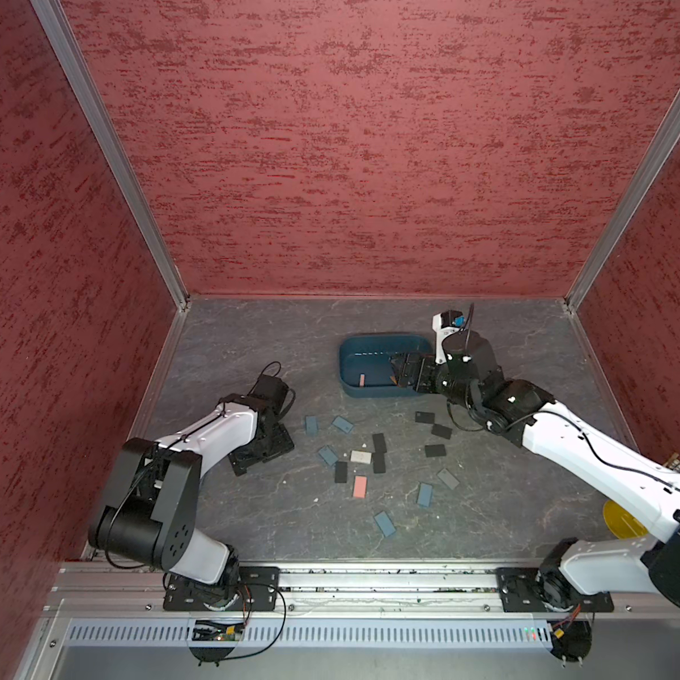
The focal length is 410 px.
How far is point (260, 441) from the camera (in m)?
0.741
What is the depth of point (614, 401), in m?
1.079
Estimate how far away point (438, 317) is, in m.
0.717
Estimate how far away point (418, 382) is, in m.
0.693
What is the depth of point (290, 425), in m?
0.971
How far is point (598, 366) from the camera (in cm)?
115.0
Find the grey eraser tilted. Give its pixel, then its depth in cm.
(443, 475), 89.1 cm
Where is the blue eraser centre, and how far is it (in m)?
(328, 456), 0.917 m
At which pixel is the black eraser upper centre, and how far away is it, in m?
(378, 439), 0.948 m
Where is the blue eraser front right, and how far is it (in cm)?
(425, 491), 86.6 cm
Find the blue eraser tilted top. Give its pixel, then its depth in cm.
(341, 423), 96.9 cm
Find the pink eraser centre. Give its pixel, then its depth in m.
(360, 482), 0.881 m
